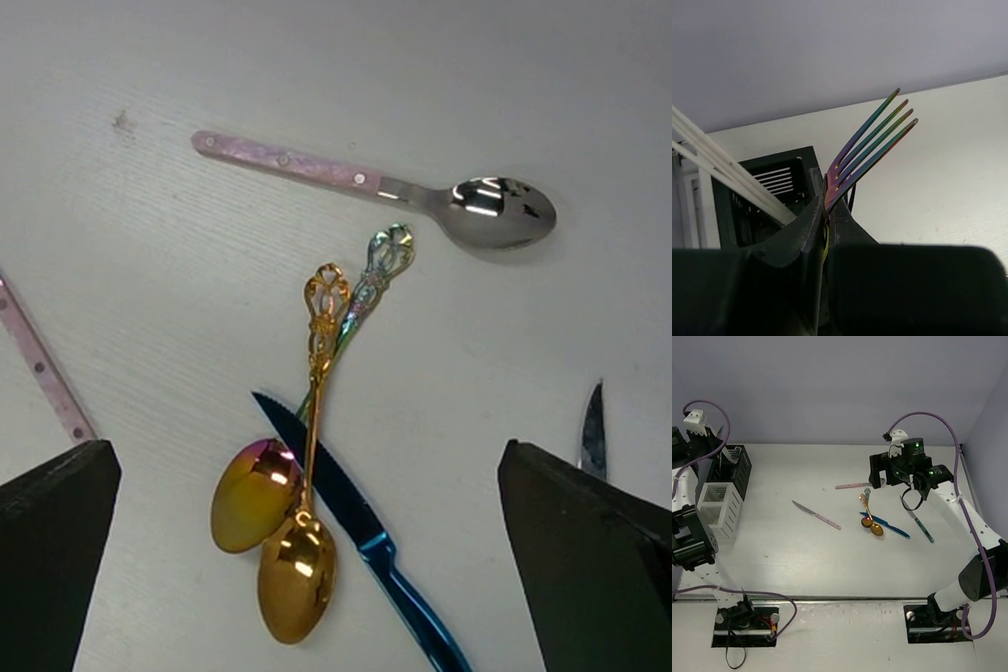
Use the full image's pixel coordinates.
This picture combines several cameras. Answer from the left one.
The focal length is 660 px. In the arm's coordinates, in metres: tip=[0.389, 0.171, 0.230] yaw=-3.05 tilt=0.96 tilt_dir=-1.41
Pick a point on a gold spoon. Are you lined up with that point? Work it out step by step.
Gold spoon: at (298, 568)
Spot straight below the gripper: (349, 440)
Gap right in the image ≈ -0.027 m
Gap up in the image ≈ -0.068 m
Image right, in the arm's axes = (cos(yaw), sin(yaw)) = (cos(-3.05), sin(-3.05)) = (-0.996, -0.091)
Image up, in the arm's axes = (-sin(yaw), cos(yaw)) = (0.091, -0.996)
Move = gap right × image right + gap up × image up = -0.027 × (-0.996, -0.091) + (-0.068) × (0.091, -0.996) = (0.021, 0.070) m
Goal = tip + move = (0.389, 0.171) + (0.021, 0.070) = (0.410, 0.241) m
Distance to move = √(0.021² + 0.070²) = 0.073 m
Lined up (within 0.02 m)? 0.073 ≥ 0.02, so no
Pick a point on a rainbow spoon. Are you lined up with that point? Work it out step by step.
Rainbow spoon: at (251, 492)
Spot straight below the gripper: (349, 440)
Gap right in the image ≈ -0.052 m
Gap up in the image ≈ -0.027 m
Image right, in the arm's axes = (cos(yaw), sin(yaw)) = (cos(-3.05), sin(-3.05)) = (-0.996, -0.091)
Image up, in the arm's axes = (-sin(yaw), cos(yaw)) = (0.091, -0.996)
Move = gap right × image right + gap up × image up = -0.052 × (-0.996, -0.091) + (-0.027) × (0.091, -0.996) = (0.049, 0.032) m
Goal = tip + move = (0.389, 0.171) + (0.049, 0.032) = (0.438, 0.203) m
Distance to move = √(0.049² + 0.032²) = 0.059 m
Lined up (within 0.02 m)? 0.059 ≥ 0.02, so no
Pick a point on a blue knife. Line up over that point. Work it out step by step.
Blue knife: at (385, 577)
Spot straight below the gripper: (349, 440)
Gap right in the image ≈ 0.019 m
Gap up in the image ≈ -0.075 m
Image right, in the arm's axes = (cos(yaw), sin(yaw)) = (cos(-3.05), sin(-3.05)) = (-0.996, -0.091)
Image up, in the arm's axes = (-sin(yaw), cos(yaw)) = (0.091, -0.996)
Move = gap right × image right + gap up × image up = 0.019 × (-0.996, -0.091) + (-0.075) × (0.091, -0.996) = (-0.026, 0.073) m
Goal = tip + move = (0.389, 0.171) + (-0.026, 0.073) = (0.363, 0.244) m
Distance to move = √((-0.026)² + 0.073²) = 0.077 m
Lined up before the move (within 0.02 m)? 0.077 ≥ 0.02, so no
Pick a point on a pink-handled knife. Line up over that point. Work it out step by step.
Pink-handled knife: at (7, 308)
Spot straight below the gripper: (349, 440)
Gap right in the image ≈ -0.206 m
Gap up in the image ≈ 0.080 m
Image right, in the arm's axes = (cos(yaw), sin(yaw)) = (cos(-3.05), sin(-3.05)) = (-0.996, -0.091)
Image up, in the arm's axes = (-sin(yaw), cos(yaw)) = (0.091, -0.996)
Move = gap right × image right + gap up × image up = -0.206 × (-0.996, -0.091) + 0.080 × (0.091, -0.996) = (0.212, -0.061) m
Goal = tip + move = (0.389, 0.171) + (0.212, -0.061) = (0.601, 0.110) m
Distance to move = √(0.212² + (-0.061)²) = 0.221 m
Lined up before the move (within 0.02 m)? 0.221 ≥ 0.02, so no
